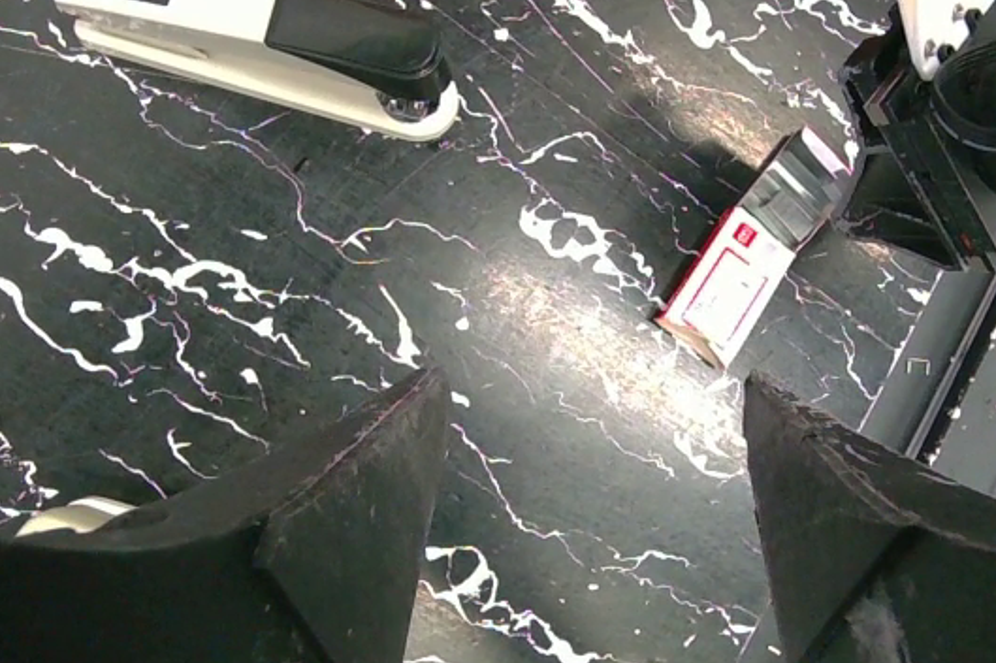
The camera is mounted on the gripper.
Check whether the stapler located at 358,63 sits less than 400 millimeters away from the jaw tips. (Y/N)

Y.

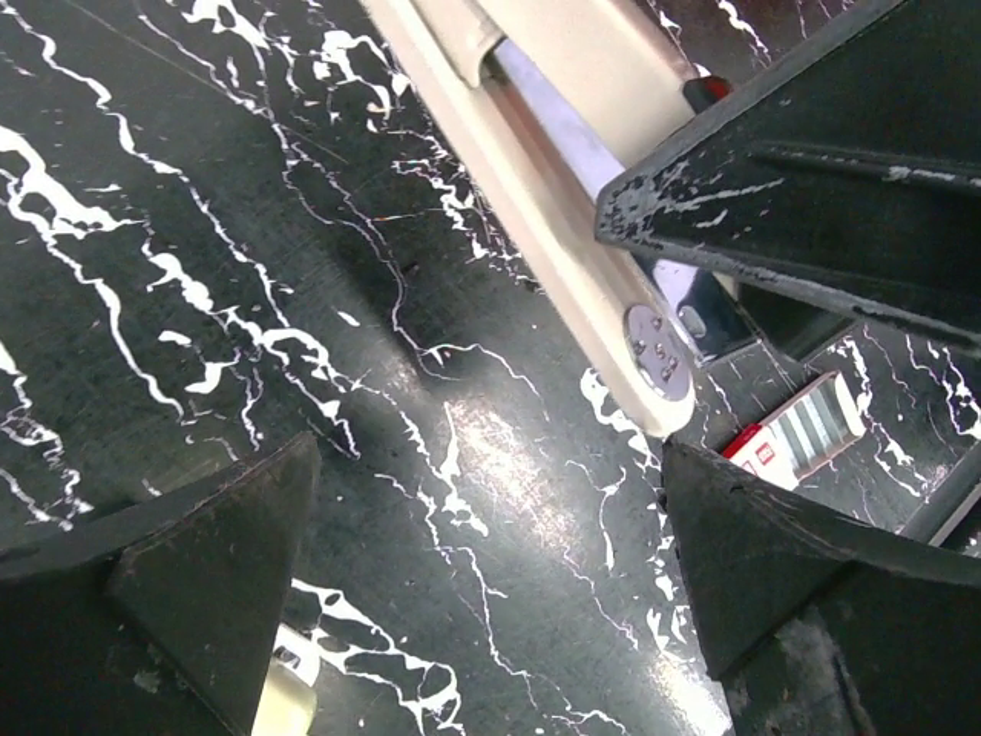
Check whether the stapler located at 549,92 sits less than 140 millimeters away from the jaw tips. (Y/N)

Y.

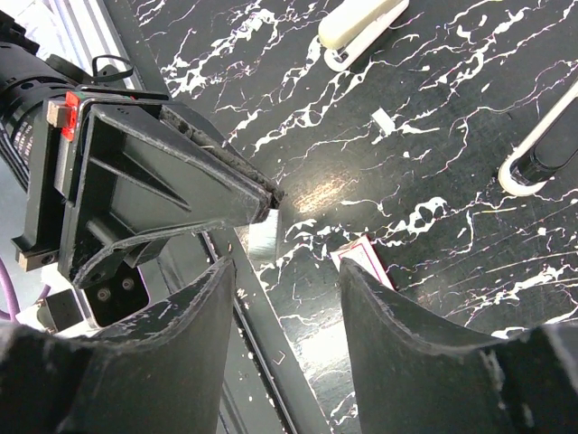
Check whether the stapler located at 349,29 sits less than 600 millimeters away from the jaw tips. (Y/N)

Y.

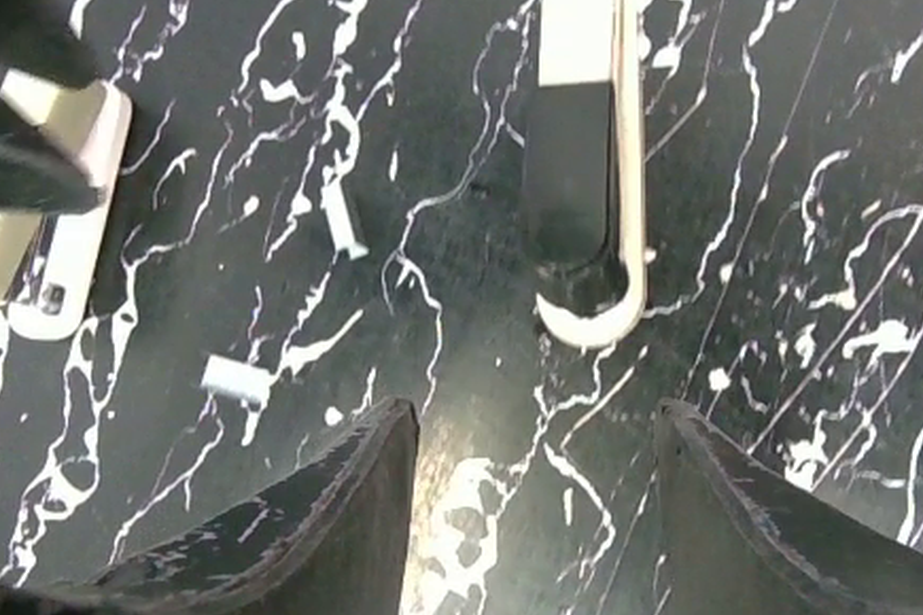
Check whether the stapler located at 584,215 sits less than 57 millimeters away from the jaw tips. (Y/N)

N.

